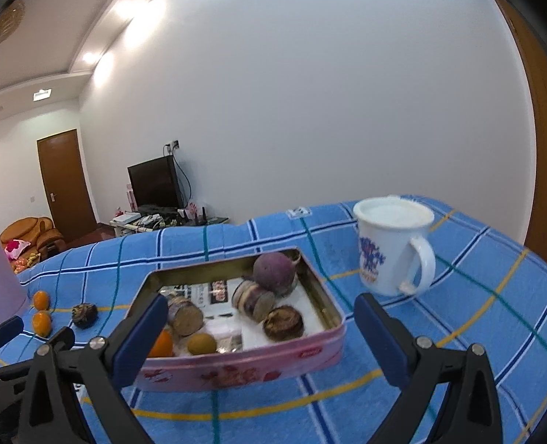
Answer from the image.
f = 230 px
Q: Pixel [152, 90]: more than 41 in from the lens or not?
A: Yes.
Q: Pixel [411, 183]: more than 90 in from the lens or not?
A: No.
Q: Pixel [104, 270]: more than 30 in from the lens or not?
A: No.
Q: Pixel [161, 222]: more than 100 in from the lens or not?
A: No.
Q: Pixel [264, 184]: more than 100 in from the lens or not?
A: No.
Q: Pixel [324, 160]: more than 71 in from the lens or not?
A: No.
